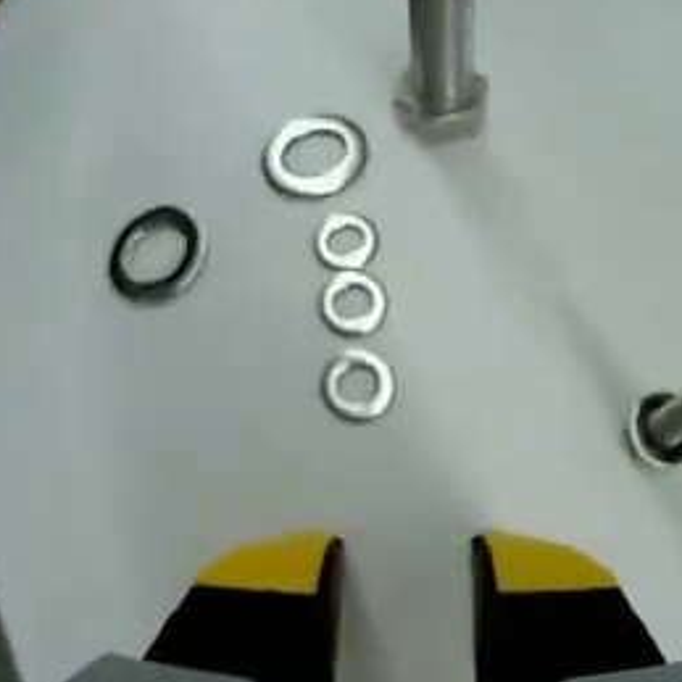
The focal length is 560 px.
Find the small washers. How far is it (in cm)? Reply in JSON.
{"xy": [354, 306], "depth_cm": 15.8}
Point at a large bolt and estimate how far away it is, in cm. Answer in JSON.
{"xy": [438, 32], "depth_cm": 15.0}
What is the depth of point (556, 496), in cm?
12.9
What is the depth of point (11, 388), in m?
0.155
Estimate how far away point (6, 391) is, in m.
0.154
